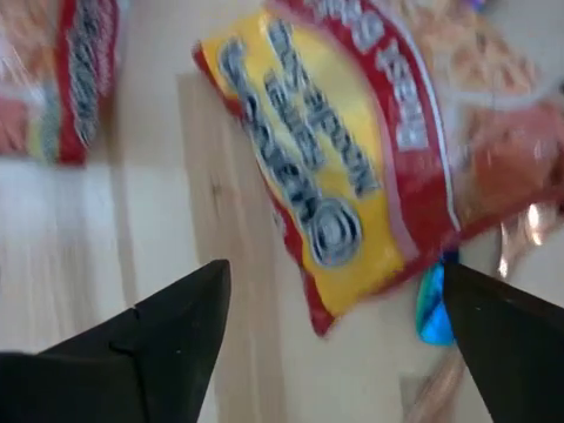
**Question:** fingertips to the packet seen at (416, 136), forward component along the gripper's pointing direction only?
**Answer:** 2.0 cm

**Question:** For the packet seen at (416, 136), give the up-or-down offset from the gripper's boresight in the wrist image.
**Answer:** up 3.7 cm

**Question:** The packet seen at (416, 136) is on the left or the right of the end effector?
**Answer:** right

